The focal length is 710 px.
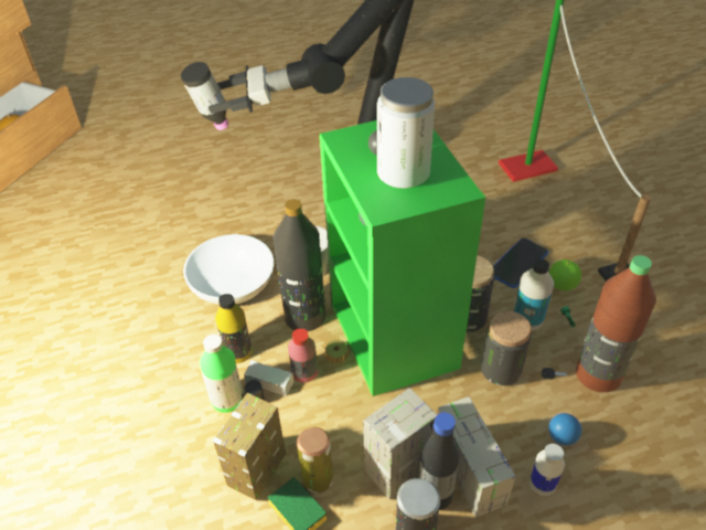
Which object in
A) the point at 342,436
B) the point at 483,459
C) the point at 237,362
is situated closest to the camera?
the point at 483,459

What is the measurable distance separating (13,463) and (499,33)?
1877mm

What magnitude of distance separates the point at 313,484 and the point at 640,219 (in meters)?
0.825

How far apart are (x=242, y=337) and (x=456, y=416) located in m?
0.439

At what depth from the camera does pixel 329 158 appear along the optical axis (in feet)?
4.029

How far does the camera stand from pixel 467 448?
1162mm

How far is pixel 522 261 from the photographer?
5.212 feet

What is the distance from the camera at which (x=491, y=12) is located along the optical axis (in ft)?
7.963

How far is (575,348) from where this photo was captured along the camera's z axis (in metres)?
1.427

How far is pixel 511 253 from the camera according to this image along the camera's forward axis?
5.270ft

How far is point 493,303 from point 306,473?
1.873ft

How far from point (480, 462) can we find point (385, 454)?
157 mm

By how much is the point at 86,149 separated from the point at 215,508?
113.5 cm

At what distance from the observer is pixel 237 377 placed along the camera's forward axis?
1.301 m

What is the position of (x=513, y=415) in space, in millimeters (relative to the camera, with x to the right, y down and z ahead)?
(299, 280, 1321)

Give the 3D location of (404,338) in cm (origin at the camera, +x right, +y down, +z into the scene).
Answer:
(9.1, 13.0, 126.2)

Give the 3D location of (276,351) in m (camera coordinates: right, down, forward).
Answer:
(-0.155, 0.175, 1.437)

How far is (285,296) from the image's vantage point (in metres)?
1.410

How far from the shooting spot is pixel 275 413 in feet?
3.823

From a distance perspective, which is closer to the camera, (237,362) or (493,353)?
(493,353)

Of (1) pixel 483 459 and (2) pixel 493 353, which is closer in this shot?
(1) pixel 483 459

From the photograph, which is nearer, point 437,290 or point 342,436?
point 437,290

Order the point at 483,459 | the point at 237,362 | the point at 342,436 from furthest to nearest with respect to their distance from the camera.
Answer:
1. the point at 237,362
2. the point at 342,436
3. the point at 483,459
